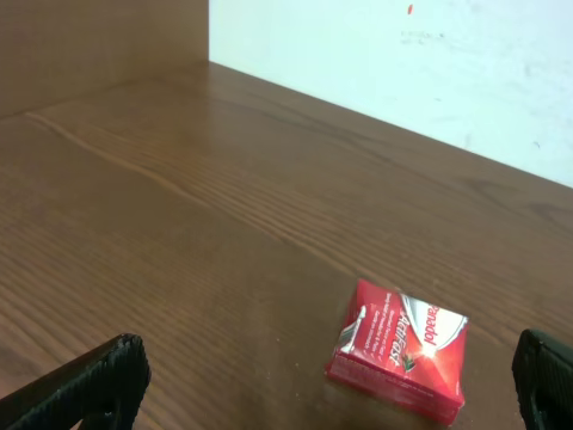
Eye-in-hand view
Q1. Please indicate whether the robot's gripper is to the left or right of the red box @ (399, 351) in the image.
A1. left

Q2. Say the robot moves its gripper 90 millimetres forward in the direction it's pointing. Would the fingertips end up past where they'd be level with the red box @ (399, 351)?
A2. no

